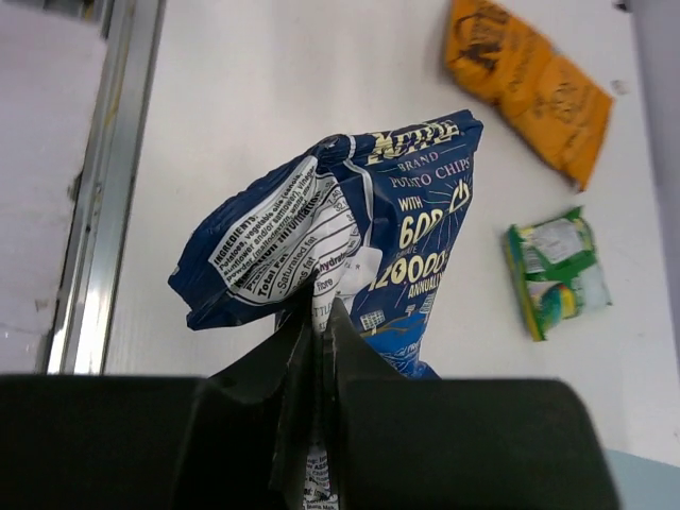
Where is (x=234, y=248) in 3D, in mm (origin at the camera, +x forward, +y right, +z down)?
(108, -28, -3)

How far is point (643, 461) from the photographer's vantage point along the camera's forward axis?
338mm

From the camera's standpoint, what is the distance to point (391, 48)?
506mm

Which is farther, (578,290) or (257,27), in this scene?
(578,290)

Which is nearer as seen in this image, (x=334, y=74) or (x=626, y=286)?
(x=334, y=74)

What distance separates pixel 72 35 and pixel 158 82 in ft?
0.27

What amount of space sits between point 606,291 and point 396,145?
0.50m

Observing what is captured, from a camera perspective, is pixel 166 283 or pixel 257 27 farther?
pixel 257 27

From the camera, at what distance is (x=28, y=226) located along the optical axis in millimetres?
337

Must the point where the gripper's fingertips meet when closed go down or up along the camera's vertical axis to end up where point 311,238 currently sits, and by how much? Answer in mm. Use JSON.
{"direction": "up", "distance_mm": 23}

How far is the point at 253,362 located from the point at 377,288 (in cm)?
7.2

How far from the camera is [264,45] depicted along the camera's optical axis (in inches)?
17.63

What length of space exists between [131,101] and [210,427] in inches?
17.15

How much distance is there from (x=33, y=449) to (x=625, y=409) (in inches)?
25.28

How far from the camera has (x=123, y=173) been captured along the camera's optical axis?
1.231 feet

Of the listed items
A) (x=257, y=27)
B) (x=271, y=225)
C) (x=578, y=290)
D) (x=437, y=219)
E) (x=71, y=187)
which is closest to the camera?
(x=271, y=225)

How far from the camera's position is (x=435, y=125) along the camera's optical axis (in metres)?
0.16

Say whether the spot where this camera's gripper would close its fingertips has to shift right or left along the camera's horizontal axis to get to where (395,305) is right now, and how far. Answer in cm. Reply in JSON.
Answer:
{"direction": "right", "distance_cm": 2.8}

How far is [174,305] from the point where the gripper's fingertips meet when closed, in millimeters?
257

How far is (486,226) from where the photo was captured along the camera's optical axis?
500mm

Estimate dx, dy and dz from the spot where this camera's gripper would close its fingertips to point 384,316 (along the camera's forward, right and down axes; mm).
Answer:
(12, 23, 5)

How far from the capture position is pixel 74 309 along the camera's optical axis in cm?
34.0

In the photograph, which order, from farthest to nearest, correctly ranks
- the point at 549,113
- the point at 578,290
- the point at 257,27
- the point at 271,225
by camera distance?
the point at 549,113 > the point at 578,290 > the point at 257,27 > the point at 271,225

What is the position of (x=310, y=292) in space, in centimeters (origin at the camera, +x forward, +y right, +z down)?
(12.1, -0.9, 0.9)

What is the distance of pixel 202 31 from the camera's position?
426 millimetres

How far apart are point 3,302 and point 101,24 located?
0.895 ft

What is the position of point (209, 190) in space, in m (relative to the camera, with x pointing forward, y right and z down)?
(0.396, -0.124, -0.067)
